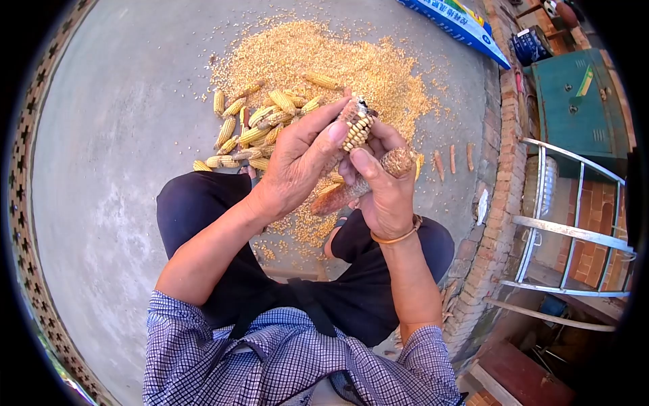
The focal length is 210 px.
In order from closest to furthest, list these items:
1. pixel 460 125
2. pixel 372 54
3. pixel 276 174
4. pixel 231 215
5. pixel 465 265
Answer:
pixel 276 174 < pixel 231 215 < pixel 372 54 < pixel 460 125 < pixel 465 265

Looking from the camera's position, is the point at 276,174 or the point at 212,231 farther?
the point at 212,231

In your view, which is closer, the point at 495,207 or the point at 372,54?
the point at 372,54

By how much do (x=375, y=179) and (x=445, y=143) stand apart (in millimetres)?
836

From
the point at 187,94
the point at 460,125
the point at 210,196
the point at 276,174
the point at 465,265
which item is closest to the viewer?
the point at 276,174

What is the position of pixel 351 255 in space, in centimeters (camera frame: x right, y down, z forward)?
(7.1, 14.5, 54.1)

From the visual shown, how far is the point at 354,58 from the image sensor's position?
695mm

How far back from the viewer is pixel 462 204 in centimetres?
87.9

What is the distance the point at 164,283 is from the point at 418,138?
36.77 inches

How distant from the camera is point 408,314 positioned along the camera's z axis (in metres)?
0.299

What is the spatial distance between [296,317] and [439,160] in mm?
827

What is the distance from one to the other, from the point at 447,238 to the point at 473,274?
91.7cm

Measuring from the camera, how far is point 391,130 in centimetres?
20.1

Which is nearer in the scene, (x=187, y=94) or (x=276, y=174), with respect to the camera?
(x=276, y=174)

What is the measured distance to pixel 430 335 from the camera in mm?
260

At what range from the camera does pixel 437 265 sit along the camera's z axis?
343 mm

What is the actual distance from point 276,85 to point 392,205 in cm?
67.4

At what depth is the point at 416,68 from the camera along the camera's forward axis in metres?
0.751

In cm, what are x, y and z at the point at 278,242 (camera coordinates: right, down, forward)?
(-17.4, 15.5, 75.4)

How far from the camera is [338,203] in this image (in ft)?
0.853

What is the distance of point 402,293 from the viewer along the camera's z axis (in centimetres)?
29.0

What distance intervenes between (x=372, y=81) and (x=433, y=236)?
63.5 centimetres

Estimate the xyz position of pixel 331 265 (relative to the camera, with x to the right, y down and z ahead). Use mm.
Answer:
(24, 259, 812)
